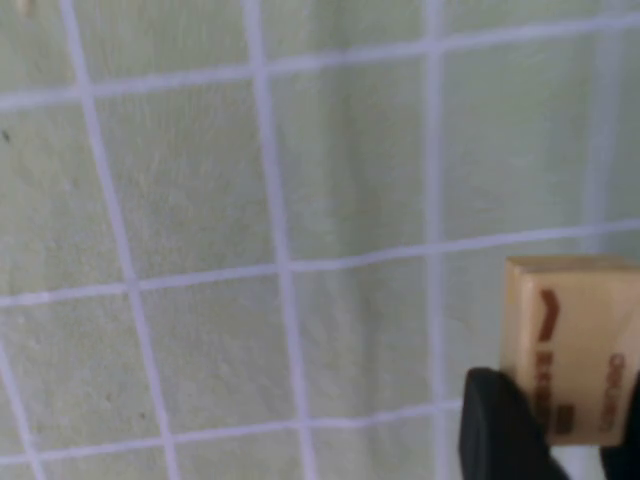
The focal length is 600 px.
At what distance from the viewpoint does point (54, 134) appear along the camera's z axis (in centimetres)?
16.6

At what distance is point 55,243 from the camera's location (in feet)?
0.59

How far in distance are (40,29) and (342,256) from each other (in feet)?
0.33

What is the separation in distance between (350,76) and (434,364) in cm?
9.3

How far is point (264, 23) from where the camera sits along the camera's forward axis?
158mm

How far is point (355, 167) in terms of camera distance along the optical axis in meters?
0.17

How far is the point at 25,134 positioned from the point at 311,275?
0.292ft

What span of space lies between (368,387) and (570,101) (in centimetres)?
10.4

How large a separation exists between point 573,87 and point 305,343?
0.352 ft

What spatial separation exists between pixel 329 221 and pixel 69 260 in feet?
0.26

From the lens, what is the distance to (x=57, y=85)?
0.526 ft

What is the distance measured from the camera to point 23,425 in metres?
0.20

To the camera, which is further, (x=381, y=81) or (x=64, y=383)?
(x=64, y=383)

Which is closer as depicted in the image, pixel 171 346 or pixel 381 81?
pixel 381 81

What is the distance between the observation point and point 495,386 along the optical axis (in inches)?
4.15

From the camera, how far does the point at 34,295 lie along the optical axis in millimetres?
183

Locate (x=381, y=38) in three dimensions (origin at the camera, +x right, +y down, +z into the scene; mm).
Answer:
(18, -55, 159)

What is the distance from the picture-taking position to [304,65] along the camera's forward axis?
0.16 metres

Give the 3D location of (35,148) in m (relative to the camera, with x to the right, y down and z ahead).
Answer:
(-0.076, -0.027, 0.166)

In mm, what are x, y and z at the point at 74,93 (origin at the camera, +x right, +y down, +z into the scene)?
(-63, -41, 162)
